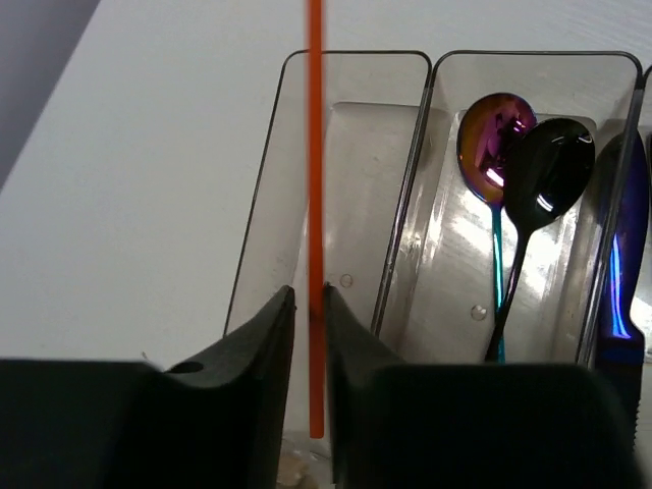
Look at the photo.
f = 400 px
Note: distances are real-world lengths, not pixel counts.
Q: Measure the straight-line distance from the spot at (510, 295) to the spot at (619, 227). No need to be exact.
A: About 0.06 meters, straight-line.
Q: Where in the image can you see a blue knife?
A: (621, 265)
